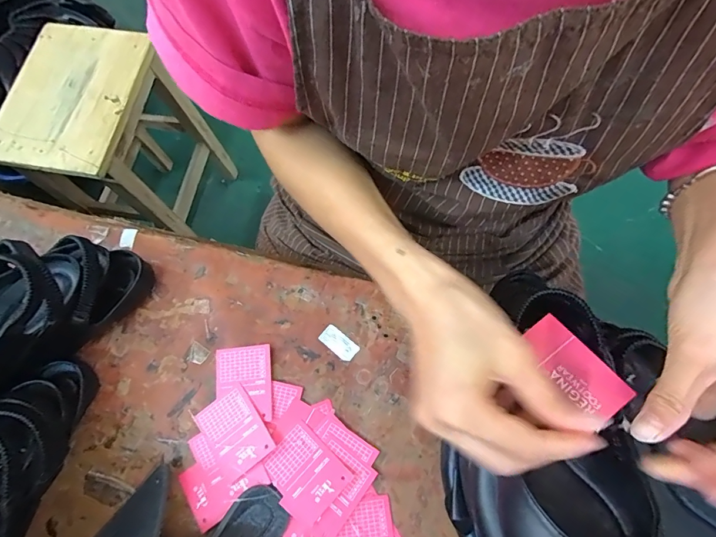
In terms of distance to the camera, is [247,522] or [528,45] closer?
[528,45]

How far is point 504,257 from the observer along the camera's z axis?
0.45 metres

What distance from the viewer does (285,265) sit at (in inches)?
16.99

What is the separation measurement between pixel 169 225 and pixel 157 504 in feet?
2.70

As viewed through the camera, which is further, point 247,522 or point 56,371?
point 56,371

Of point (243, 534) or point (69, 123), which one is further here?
point (69, 123)

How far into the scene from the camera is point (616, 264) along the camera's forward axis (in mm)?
1185

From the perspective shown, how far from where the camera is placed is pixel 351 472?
1.161ft

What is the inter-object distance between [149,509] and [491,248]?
407mm

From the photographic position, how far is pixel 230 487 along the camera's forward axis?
354mm

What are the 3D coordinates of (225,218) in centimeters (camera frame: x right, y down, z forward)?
(-40.9, -15.3, 122.3)

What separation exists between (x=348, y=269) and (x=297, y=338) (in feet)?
0.41

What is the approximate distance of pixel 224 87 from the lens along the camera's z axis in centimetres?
25.2

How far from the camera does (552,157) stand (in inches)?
11.14

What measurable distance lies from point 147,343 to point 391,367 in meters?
0.26

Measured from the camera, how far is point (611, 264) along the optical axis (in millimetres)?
1192

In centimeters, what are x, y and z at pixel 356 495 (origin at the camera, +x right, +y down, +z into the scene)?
(-0.1, 20.3, 34.9)

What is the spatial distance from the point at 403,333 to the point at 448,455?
11.9cm

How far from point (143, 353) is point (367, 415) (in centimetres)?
23.9

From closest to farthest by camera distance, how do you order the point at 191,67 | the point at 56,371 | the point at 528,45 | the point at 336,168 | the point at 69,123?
the point at 528,45, the point at 191,67, the point at 336,168, the point at 56,371, the point at 69,123

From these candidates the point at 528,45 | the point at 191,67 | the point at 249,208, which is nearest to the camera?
the point at 528,45

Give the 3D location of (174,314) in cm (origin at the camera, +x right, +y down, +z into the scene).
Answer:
(-19.5, 4.9, 41.9)

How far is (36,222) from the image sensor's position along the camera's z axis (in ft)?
1.51
